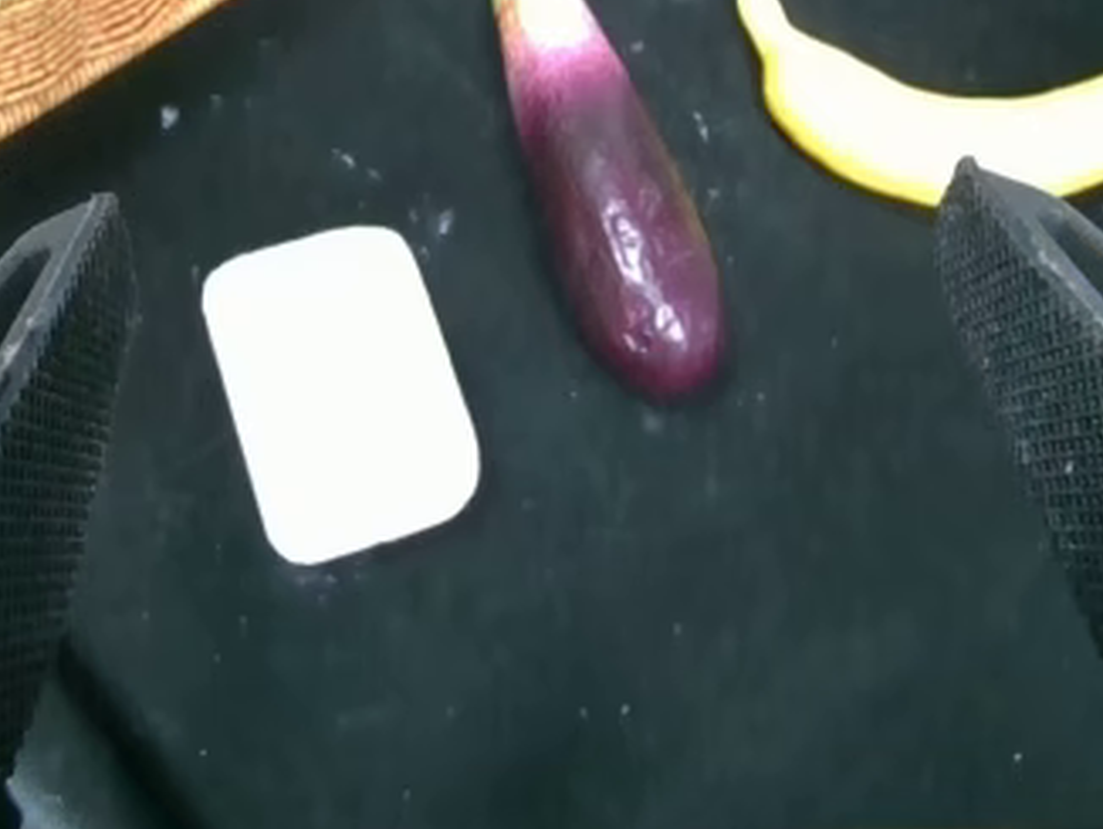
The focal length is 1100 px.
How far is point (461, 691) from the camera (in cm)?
28.9
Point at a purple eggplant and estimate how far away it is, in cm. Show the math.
Position in the image: (607, 204)
Edge pixels: (531, 184), (659, 130)
Apparent size = sqrt((659 - 531)^2 + (184 - 130)^2) = 139 px
Real size ≈ 4.2 cm
Depth = focal length * real size / apparent size = 1100 * 4.2 / 139 = 33.2 cm
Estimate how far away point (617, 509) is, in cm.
31.7
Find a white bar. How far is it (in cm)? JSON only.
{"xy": [343, 394], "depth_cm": 29.2}
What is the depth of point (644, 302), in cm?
30.9
